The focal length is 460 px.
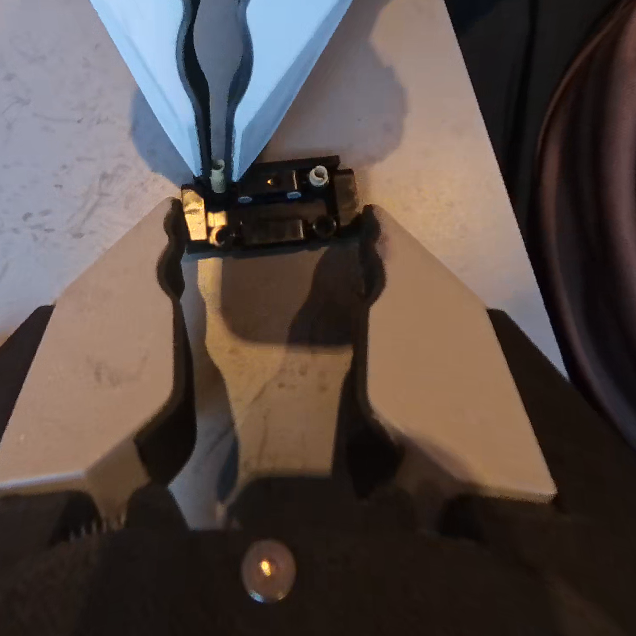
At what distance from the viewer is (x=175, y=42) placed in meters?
0.093

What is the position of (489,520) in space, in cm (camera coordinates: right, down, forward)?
(2.1, 2.4, 6.5)

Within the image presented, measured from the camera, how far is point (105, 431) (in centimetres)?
6.9

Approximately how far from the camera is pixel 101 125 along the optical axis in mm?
144

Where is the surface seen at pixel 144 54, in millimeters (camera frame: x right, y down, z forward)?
(-40, -62, 94)

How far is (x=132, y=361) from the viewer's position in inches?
3.11

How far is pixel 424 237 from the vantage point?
15.5cm

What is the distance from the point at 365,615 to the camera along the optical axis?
2.06 inches

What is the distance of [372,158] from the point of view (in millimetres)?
155

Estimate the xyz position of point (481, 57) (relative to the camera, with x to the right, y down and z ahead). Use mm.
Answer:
(95, -155, 257)

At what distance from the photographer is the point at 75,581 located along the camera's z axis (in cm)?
5.2

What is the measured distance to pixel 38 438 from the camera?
0.220ft
